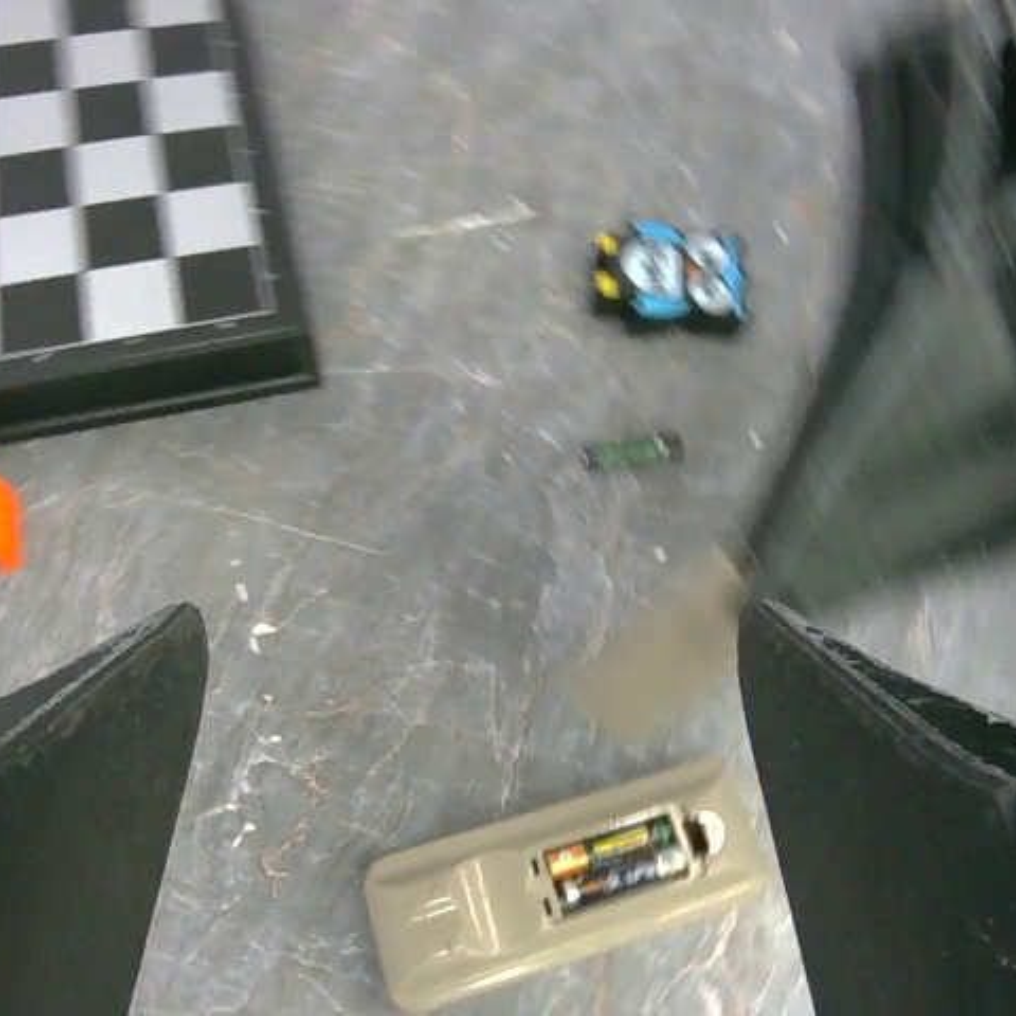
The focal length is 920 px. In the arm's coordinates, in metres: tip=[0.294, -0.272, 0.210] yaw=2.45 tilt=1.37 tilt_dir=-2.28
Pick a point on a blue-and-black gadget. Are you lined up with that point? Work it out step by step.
Blue-and-black gadget: pixel (667, 278)
Where the gripper would land if lowered straight down: (453, 821)
Offset right in the image ~ 0.094 m
Offset up in the image ~ 0.228 m
Image right, in the arm's axes = (cos(yaw), sin(yaw)) = (cos(2.45), sin(2.45)) = (-0.770, 0.638)
Image up, in the arm's axes = (-sin(yaw), cos(yaw)) = (-0.638, -0.770)
Move = offset right * image right + offset up * image up = 0.094 * (-0.770, 0.638) + 0.228 * (-0.638, -0.770) = (-0.218, -0.116) m
Goal = tip + move = (0.294, -0.272) + (-0.218, -0.116) = (0.076, -0.388) m
Distance to move = sqrt((-0.218)**2 + (-0.116)**2) = 0.247 m
Lined up (within 0.02 m)? 0.247 >= 0.02, so no
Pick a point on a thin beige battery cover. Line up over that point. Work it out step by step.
Thin beige battery cover: pixel (659, 659)
Where the gripper would land if lowered straight down: (453, 821)
Offset right in the image ~ 0.044 m
Offset up in the image ~ 0.013 m
Image right, in the arm's axes = (cos(yaw), sin(yaw)) = (cos(2.45), sin(2.45)) = (-0.770, 0.638)
Image up, in the arm's axes = (-sin(yaw), cos(yaw)) = (-0.638, -0.770)
Move = offset right * image right + offset up * image up = 0.044 * (-0.770, 0.638) + 0.013 * (-0.638, -0.770) = (-0.042, 0.018) m
Goal = tip + move = (0.294, -0.272) + (-0.042, 0.018) = (0.252, -0.254) m
Distance to move = sqrt((-0.042)**2 + 0.018**2) = 0.046 m
Lined up to begin with (within 0.02 m)? 0.046 >= 0.02, so no
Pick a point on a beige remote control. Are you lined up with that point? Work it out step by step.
Beige remote control: pixel (555, 885)
Where the gripper would land if lowered straight down: (453, 821)
Offset right in the image ~ 0.033 m
Offset up in the image ~ -0.024 m
Image right, in the arm's axes = (cos(yaw), sin(yaw)) = (cos(2.45), sin(2.45)) = (-0.770, 0.638)
Image up, in the arm's axes = (-sin(yaw), cos(yaw)) = (-0.638, -0.770)
Move = offset right * image right + offset up * image up = 0.033 * (-0.770, 0.638) + (-0.024) * (-0.638, -0.770) = (-0.010, 0.040) m
Goal = tip + move = (0.294, -0.272) + (-0.010, 0.040) = (0.284, -0.232) m
Distance to move = sqrt((-0.010)**2 + 0.040**2) = 0.041 m
Lined up (within 0.02 m)? 0.041 >= 0.02, so no
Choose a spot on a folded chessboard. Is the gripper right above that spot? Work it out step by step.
Folded chessboard: pixel (79, 191)
Where the gripper would land if lowered straight down: (453, 821)
Offset right in the image ~ -0.161 m
Offset up in the image ~ 0.249 m
Image right, in the arm's axes = (cos(yaw), sin(yaw)) = (cos(2.45), sin(2.45)) = (-0.770, 0.638)
Image up, in the arm's axes = (-sin(yaw), cos(yaw)) = (-0.638, -0.770)
Move = offset right * image right + offset up * image up = -0.161 * (-0.770, 0.638) + 0.249 * (-0.638, -0.770) = (-0.035, -0.294) m
Goal = tip + move = (0.294, -0.272) + (-0.035, -0.294) = (0.259, -0.566) m
Distance to move = sqrt((-0.035)**2 + (-0.294)**2) = 0.296 m
Lined up (within 0.02 m)? 0.296 >= 0.02, so no
